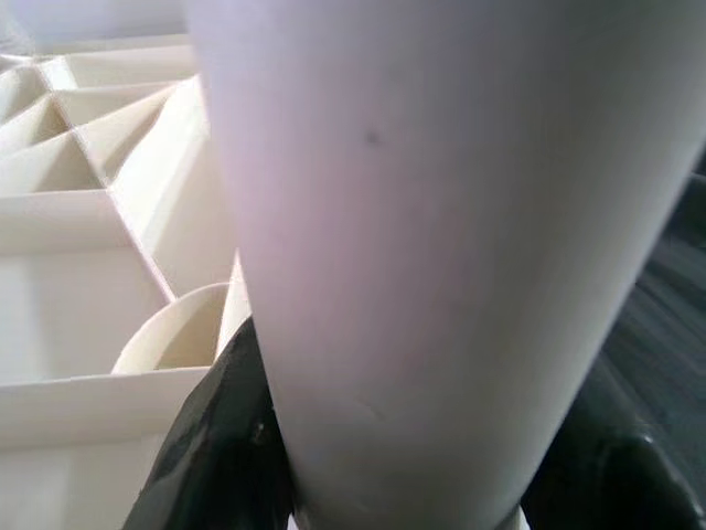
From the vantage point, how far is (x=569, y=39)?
1.41 inches

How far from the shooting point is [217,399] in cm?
6.1

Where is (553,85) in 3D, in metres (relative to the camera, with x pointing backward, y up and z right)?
(-0.038, 0.015, 0.017)

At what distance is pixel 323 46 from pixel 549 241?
2.9cm

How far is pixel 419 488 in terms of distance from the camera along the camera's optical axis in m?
0.055

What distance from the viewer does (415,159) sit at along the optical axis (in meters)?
0.042

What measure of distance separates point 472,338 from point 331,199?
0.075 feet

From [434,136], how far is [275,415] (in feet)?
0.139

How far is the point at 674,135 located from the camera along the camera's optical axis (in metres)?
0.043

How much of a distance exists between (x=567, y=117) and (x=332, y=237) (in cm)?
2.5

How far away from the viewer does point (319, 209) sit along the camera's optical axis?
4.7 cm

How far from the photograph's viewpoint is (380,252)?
4.7 centimetres

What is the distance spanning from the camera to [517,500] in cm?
6.2

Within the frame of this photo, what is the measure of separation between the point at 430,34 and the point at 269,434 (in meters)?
0.051

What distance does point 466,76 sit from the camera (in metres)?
0.038

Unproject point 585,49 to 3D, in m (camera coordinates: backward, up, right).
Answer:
(-0.036, 0.017, 0.019)

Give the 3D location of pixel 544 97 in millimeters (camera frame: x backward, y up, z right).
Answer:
(-38, 14, 17)
